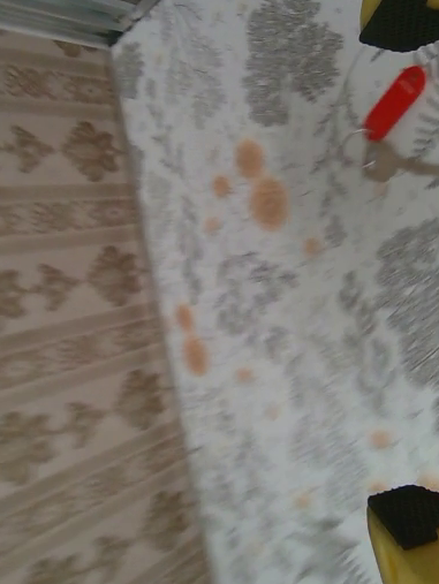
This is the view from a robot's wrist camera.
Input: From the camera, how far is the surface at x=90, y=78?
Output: 50.0 centimeters
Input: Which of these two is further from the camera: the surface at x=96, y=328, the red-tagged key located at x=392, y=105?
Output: the surface at x=96, y=328
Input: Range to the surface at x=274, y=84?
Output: 33.4 centimeters
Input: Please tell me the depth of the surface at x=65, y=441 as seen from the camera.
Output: 44.8 centimeters
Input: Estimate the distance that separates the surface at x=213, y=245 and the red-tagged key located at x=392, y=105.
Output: 19.4 centimeters
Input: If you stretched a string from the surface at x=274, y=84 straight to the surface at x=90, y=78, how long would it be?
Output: 26.6 centimeters
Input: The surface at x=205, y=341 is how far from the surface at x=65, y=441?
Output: 17.1 centimeters
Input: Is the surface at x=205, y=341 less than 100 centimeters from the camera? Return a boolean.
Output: true
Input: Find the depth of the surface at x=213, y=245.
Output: 41.4 centimeters
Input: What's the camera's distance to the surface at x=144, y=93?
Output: 44.6 centimeters
